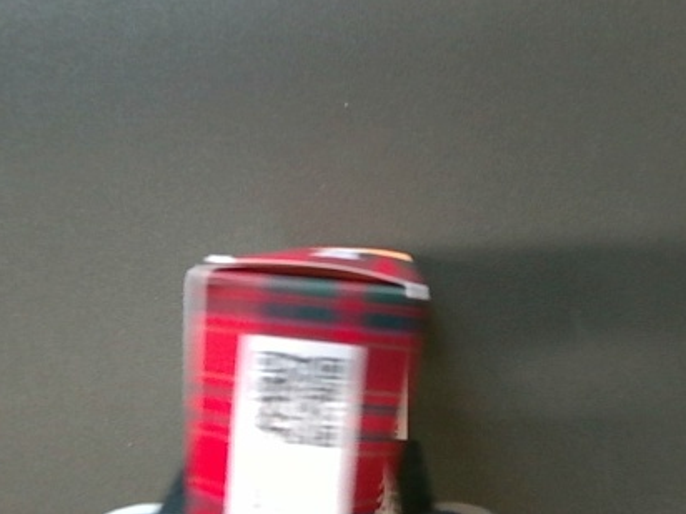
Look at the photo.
Prompt: Find the box. Give the pixel, then the depth in cm.
Response: (302,415), 11.2 centimeters

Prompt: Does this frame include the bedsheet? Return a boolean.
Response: False

